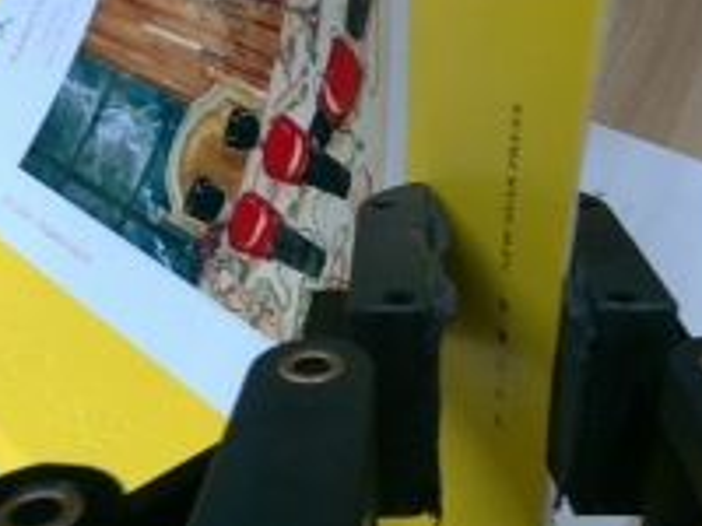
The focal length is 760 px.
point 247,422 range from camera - 0.067 m
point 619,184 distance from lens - 0.181 m
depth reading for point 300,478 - 0.061 m
